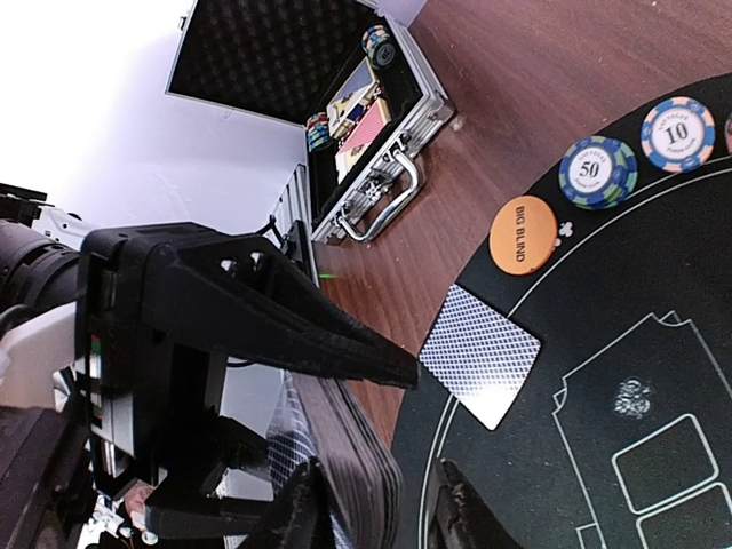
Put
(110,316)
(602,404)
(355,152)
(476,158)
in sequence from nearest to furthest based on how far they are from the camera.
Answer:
(110,316) → (602,404) → (476,158) → (355,152)

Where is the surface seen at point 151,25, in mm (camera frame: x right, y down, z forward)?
(-277, -310, 366)

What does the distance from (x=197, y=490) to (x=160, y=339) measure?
0.195ft

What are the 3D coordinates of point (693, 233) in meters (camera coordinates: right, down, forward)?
(0.148, -0.017, 0.135)

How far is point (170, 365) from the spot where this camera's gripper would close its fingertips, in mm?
72

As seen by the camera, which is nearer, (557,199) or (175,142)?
(557,199)

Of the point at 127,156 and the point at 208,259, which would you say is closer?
the point at 208,259

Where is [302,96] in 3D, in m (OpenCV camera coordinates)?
(-0.095, -0.240, 0.490)

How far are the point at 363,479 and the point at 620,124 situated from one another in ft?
0.698

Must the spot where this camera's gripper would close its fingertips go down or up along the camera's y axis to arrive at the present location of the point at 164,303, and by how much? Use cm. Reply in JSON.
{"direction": "up", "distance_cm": 4.7}

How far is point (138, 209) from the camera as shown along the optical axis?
0.589 metres

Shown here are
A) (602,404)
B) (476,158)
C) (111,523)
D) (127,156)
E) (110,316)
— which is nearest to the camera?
(110,316)

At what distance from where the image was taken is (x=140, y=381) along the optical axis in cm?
9.4

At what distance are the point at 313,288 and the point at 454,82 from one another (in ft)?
0.866

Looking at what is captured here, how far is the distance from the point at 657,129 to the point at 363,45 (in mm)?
350

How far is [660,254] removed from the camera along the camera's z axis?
0.488 feet

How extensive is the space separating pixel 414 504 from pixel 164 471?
0.196 metres

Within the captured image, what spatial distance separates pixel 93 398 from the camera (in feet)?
0.311

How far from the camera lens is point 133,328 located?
0.089 metres

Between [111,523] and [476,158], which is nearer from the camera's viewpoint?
[476,158]

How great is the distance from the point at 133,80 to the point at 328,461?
0.555 m

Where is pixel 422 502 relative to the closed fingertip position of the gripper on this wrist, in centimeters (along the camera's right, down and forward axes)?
(3.5, 11.1, 15.1)

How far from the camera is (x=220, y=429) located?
151mm

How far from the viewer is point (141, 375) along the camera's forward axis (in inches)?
3.71

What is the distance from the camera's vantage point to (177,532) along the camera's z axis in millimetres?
103

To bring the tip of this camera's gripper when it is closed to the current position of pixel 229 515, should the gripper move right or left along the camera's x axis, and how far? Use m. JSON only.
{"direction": "left", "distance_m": 0.050}

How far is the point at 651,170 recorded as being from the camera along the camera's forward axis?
0.157m
